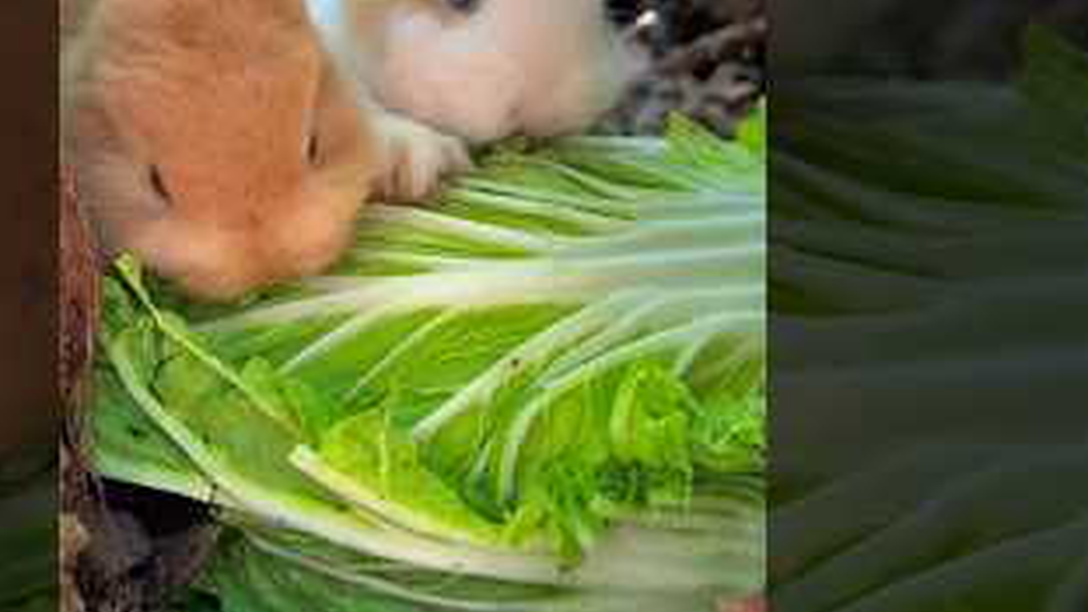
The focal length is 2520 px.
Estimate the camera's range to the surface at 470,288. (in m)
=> 0.595 m
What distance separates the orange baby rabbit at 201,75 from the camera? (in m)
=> 0.577 m
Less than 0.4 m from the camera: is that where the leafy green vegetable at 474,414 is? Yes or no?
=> no
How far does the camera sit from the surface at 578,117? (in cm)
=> 62.8 cm
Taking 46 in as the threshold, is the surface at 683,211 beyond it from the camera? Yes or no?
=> no
